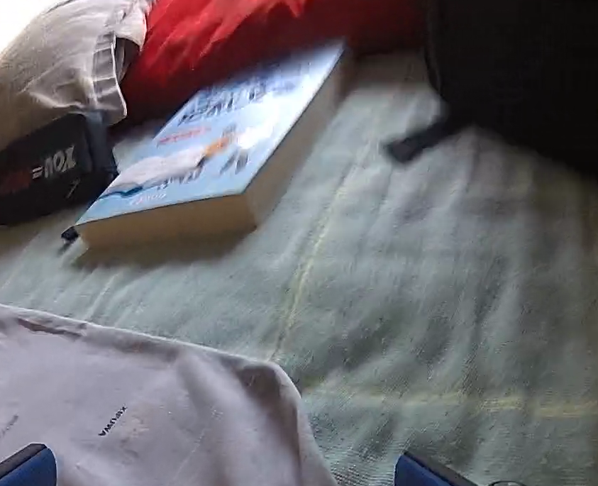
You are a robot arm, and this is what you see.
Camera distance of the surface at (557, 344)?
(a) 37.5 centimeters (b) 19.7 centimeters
b
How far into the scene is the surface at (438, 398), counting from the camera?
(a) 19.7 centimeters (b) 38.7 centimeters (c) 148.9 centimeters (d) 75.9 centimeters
a
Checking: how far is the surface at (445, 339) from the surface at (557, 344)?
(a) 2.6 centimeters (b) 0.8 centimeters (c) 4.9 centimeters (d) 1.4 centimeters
c
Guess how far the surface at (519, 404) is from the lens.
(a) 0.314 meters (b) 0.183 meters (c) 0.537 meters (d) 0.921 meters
b
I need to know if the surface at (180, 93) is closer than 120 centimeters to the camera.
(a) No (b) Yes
b
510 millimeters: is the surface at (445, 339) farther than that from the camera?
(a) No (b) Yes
a
